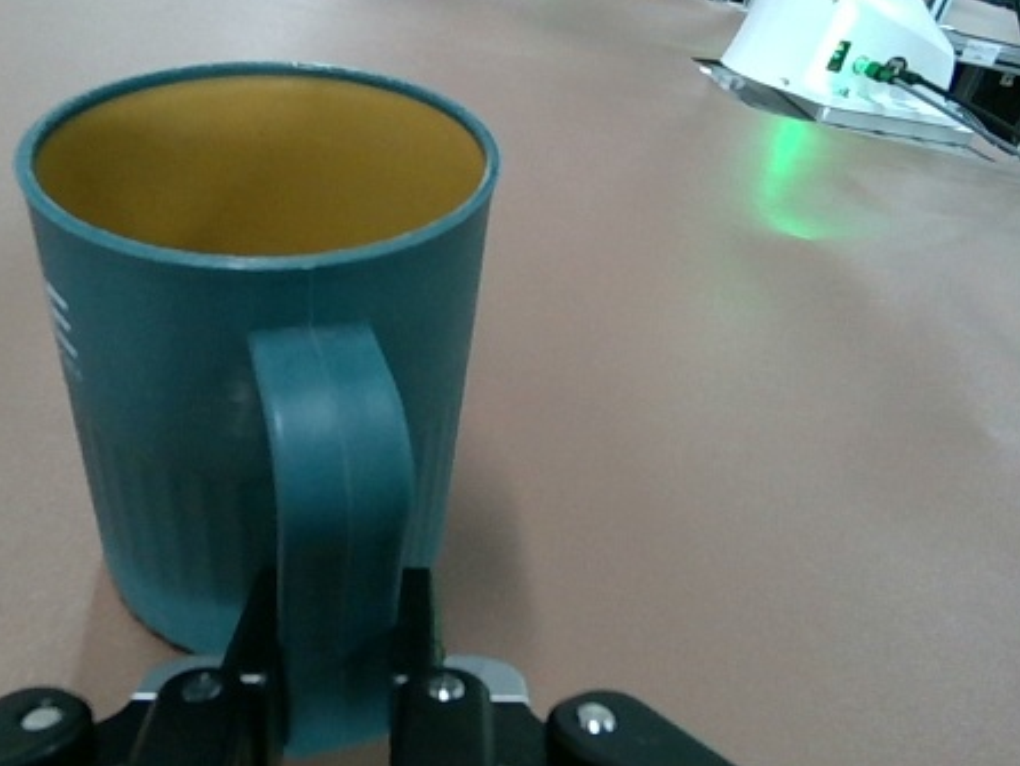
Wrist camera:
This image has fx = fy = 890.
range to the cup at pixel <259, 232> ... 18.5 centimeters
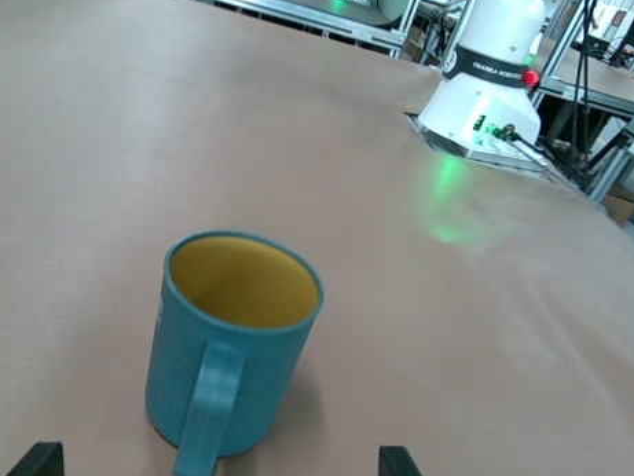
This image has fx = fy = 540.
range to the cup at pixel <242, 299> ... 30.7 centimeters
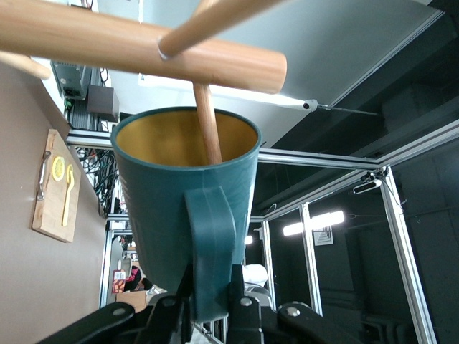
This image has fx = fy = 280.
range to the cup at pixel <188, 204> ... 11.7 centimeters
